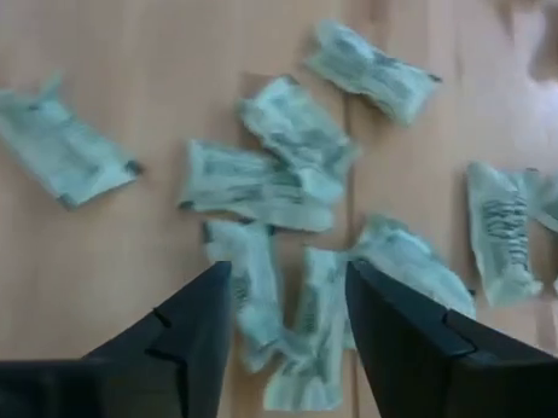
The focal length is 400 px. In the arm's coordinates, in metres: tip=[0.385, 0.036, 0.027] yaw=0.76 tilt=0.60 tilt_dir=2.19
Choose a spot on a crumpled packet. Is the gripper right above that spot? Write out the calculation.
Crumpled packet: at (254, 290)
Spot straight below the gripper: (281, 288)
Error right in the picture ≈ -0.009 m
Error up in the picture ≈ -0.001 m
Picture right, in the arm's axes = (cos(yaw), sin(yaw)) = (cos(0.76), sin(0.76)) = (0.725, 0.689)
Picture up, in the arm's axes = (-sin(yaw), cos(yaw)) = (-0.689, 0.725)
Move = error right · picture right + error up · picture up = -0.009 · (0.725, 0.689) + (-0.001) · (-0.689, 0.725) = (-0.006, -0.007) m
Goal = tip + move = (0.385, 0.036) + (-0.006, -0.007) = (0.379, 0.029) m
Length of the move = √((-0.006)² + (-0.007)²) = 0.009 m
Lined up (within 0.02 m)? 0.009 < 0.02, so yes
